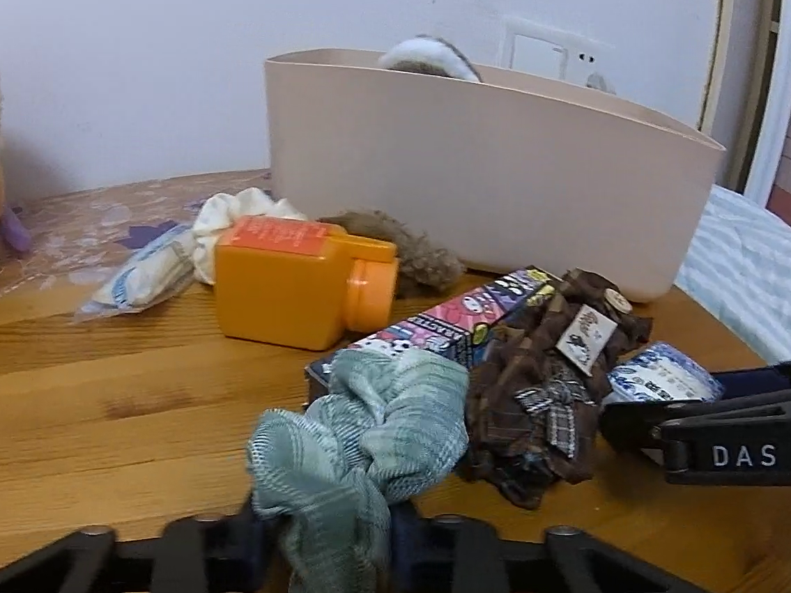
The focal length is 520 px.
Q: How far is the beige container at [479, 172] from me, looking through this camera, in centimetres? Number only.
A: 26.1
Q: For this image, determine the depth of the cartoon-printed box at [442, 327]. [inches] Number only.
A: 8.7
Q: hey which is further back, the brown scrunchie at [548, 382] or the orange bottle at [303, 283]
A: orange bottle
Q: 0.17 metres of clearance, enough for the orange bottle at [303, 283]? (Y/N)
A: Y.
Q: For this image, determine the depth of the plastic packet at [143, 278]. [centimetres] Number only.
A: 25.1
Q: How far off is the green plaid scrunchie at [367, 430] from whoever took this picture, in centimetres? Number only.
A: 13.2
